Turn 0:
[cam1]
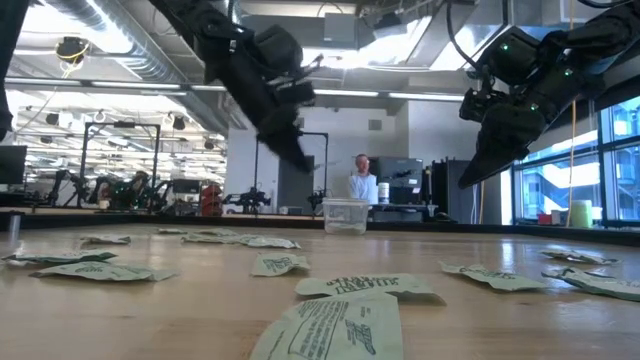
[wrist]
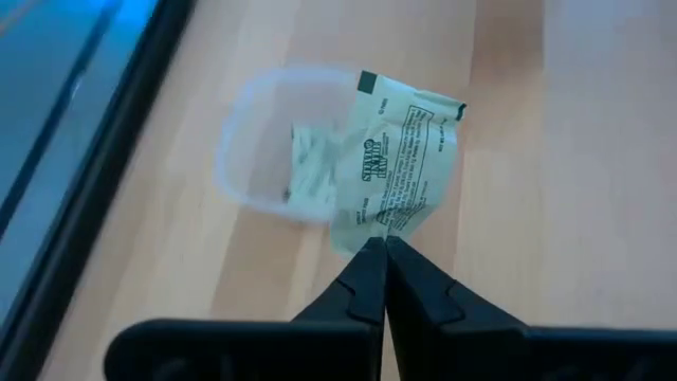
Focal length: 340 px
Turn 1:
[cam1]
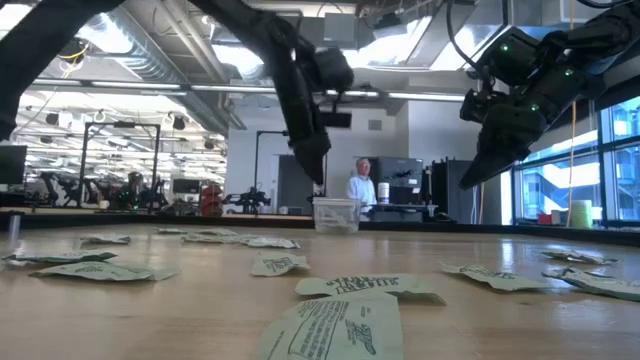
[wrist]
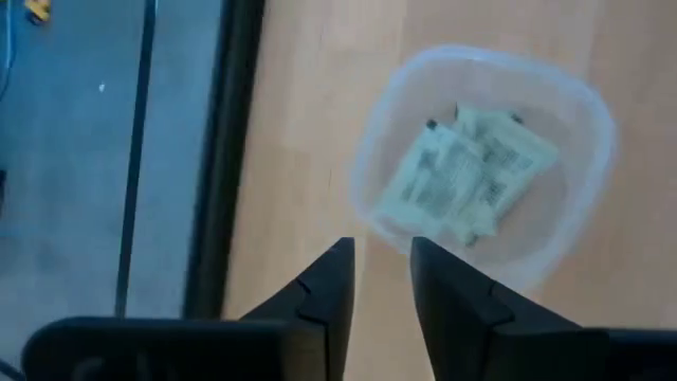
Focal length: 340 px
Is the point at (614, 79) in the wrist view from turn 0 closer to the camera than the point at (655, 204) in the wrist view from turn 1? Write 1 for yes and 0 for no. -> 0
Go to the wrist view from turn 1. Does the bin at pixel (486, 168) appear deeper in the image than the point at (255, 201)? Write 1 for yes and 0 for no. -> 0
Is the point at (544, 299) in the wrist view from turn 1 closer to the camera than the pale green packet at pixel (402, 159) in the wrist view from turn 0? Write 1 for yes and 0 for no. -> 0
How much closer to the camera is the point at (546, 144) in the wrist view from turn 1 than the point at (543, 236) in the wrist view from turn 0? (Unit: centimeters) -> 2.9 cm
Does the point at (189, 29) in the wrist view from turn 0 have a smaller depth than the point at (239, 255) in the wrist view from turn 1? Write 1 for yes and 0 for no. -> 0
